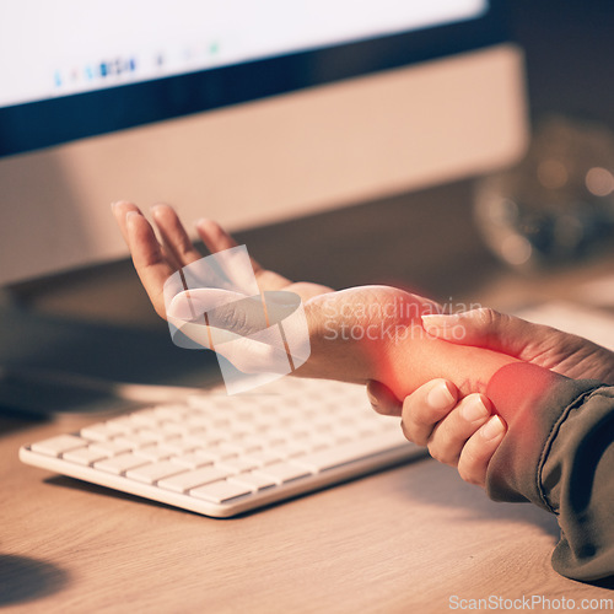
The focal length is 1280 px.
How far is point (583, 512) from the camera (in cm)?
55.4
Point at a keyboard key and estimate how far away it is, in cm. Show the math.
Location: (193, 479)
Edges: (159, 485), (230, 472)
Apparent size = sqrt((230 - 159)**2 + (485 - 472)**2) = 72 px
Actual size ~ 3.5 cm
Depth = focal length * actual size / apparent size = 1280 * 3.5 / 72 = 62.2 cm
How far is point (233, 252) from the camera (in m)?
0.691
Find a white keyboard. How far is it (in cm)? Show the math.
Location: (233, 447)
Edges: (27, 462), (421, 451)
Apparent size = sqrt((421 - 27)**2 + (462 - 451)**2) = 394 px
Actual size ~ 20.2 cm
Depth = focal length * actual size / apparent size = 1280 * 20.2 / 394 = 65.6 cm
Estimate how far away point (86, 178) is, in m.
0.752
